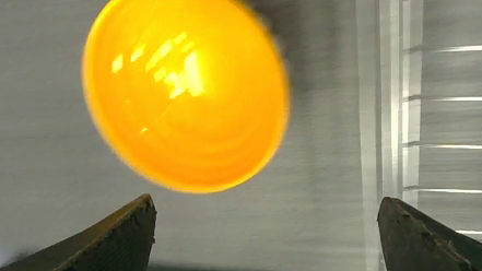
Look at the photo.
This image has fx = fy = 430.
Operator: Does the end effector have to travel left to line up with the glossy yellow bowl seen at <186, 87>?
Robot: yes
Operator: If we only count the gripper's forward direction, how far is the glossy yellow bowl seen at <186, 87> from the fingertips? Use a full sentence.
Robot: In the pointing direction, the distance still to close between the jaws and the glossy yellow bowl seen at <186, 87> is 0.127 m.
